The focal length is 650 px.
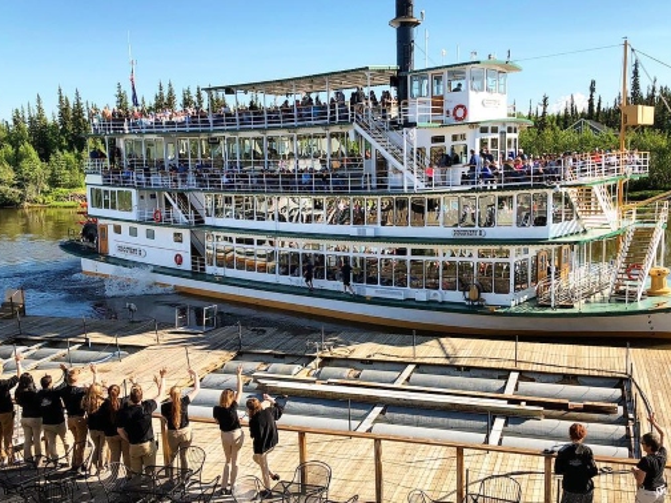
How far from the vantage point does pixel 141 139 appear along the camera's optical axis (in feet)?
107

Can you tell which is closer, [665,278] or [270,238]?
[665,278]

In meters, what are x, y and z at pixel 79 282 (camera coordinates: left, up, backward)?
(13.88, -1.69, -35.97)

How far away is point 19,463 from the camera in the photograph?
10.7 meters

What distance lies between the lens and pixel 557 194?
21910 mm

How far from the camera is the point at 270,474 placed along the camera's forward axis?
9.63m

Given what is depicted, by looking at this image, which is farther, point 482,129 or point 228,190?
point 228,190

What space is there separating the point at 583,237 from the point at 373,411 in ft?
36.1

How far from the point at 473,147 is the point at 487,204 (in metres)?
2.59

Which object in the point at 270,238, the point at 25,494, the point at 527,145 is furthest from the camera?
the point at 527,145

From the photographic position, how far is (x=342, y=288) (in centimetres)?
2502

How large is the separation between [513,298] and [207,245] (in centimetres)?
1433

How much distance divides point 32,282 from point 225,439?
103 ft

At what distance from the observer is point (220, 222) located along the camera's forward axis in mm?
28940

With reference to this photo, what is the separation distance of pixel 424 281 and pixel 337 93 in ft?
30.2

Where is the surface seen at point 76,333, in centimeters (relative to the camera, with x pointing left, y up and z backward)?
(848, -268, -2176)

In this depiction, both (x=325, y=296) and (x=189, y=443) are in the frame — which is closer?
(x=189, y=443)

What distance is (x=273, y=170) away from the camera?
27.9 metres

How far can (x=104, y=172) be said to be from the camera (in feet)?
109

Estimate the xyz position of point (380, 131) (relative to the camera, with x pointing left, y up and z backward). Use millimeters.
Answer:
(-1640, 4421, -23940)

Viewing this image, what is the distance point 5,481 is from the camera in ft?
30.9

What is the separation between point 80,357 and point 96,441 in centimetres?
1003

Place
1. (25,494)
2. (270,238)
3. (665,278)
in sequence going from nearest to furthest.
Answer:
(25,494) → (665,278) → (270,238)
